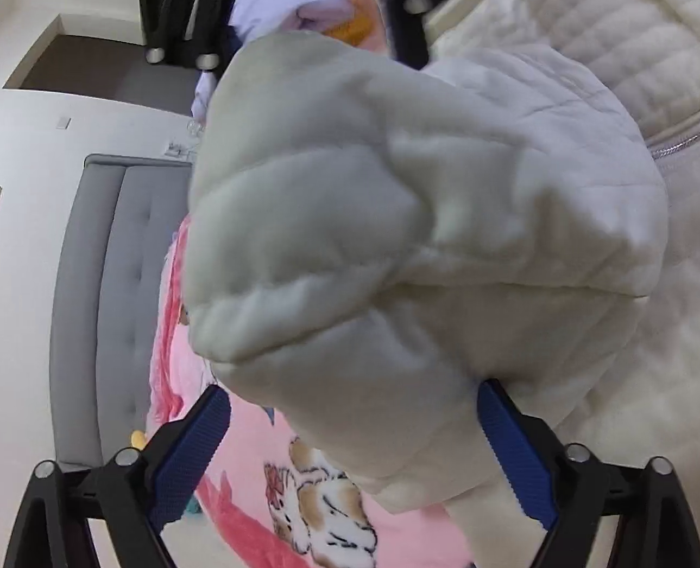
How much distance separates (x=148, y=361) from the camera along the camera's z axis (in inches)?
47.23

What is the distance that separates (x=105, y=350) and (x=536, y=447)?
1.550 metres

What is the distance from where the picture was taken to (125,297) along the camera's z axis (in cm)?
122.0

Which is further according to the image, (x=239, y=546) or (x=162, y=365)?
(x=162, y=365)

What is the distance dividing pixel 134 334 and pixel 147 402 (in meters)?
0.293

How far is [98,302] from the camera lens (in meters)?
1.168

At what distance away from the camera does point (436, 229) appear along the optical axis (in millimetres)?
80

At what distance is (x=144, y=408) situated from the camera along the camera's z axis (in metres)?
1.144

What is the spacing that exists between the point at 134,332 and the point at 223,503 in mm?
989

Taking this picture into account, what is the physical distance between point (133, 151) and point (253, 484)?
1.836 metres

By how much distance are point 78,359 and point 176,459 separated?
1.536 metres

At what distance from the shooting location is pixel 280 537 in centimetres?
35.5

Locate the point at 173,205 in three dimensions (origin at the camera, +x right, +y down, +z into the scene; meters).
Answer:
(-0.826, -0.377, 1.386)

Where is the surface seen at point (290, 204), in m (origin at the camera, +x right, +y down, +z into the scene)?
(-0.013, -0.018, 0.074)

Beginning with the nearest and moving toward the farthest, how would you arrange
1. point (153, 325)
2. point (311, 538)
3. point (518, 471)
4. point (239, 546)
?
1. point (518, 471)
2. point (311, 538)
3. point (239, 546)
4. point (153, 325)

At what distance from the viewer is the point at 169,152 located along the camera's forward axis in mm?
1617

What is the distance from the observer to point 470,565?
0.156 metres

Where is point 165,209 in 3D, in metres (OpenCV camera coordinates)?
(-0.861, -0.358, 1.368)

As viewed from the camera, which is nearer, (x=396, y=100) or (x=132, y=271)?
(x=396, y=100)

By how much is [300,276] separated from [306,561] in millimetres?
406

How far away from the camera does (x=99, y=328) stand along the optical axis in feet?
3.746

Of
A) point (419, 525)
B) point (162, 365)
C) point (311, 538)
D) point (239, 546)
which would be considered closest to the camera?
point (419, 525)

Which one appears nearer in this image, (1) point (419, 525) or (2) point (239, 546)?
(1) point (419, 525)
